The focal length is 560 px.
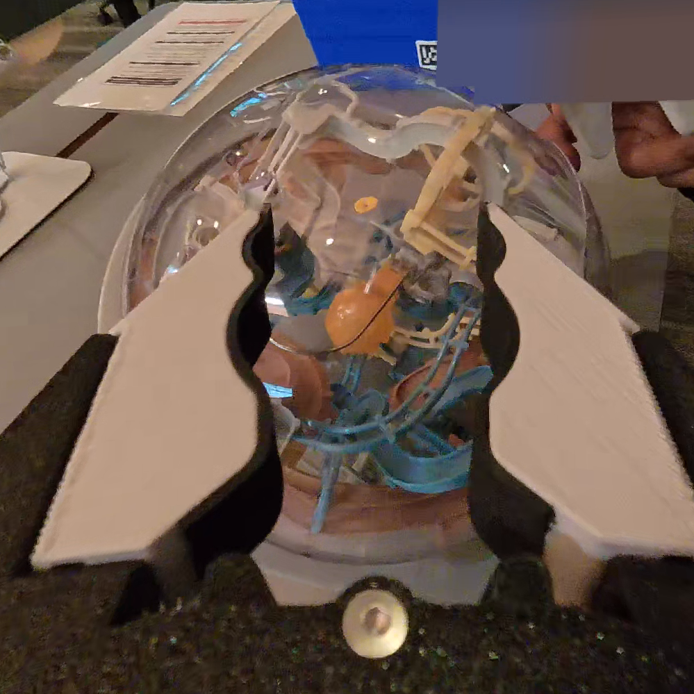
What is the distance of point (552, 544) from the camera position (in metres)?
0.068

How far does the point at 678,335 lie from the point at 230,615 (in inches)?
49.03

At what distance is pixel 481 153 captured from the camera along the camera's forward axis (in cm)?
16.2

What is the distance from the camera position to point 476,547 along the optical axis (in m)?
0.276

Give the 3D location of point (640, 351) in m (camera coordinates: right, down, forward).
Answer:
(0.047, 0.000, 0.087)

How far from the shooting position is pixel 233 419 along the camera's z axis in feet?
0.263

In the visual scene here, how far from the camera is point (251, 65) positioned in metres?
0.631

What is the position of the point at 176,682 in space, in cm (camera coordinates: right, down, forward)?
(-1.4, 2.8, 5.4)

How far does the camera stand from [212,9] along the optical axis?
768 millimetres

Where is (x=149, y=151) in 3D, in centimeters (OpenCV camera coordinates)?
(-19.9, -20.6, 56.2)

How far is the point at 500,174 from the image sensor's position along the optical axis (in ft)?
0.533

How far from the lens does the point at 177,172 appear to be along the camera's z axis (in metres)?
0.177

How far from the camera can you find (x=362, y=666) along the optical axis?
0.055 meters
